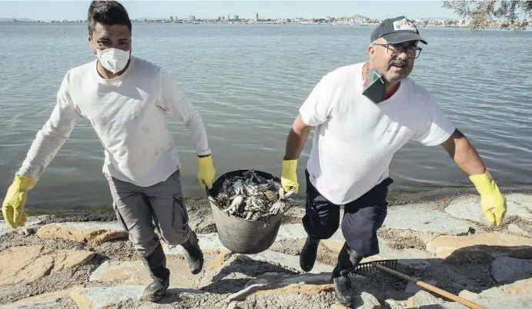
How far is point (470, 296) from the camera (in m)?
3.348
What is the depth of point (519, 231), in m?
4.758
